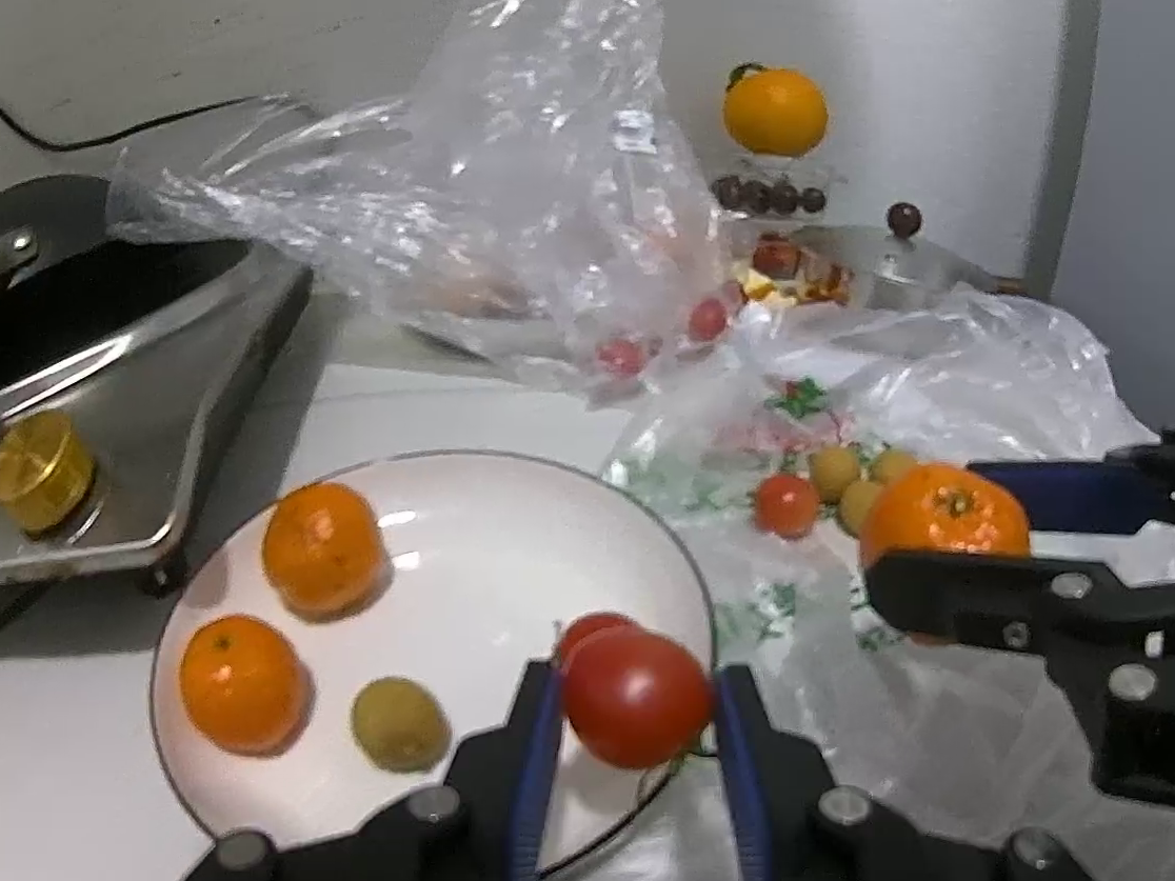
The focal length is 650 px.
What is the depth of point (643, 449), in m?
0.27
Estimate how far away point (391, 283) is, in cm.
34.1
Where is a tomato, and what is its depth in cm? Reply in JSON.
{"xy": [635, 699], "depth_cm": 11.3}
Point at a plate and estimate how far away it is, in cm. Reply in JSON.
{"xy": [470, 518], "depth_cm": 24.5}
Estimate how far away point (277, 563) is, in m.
0.19
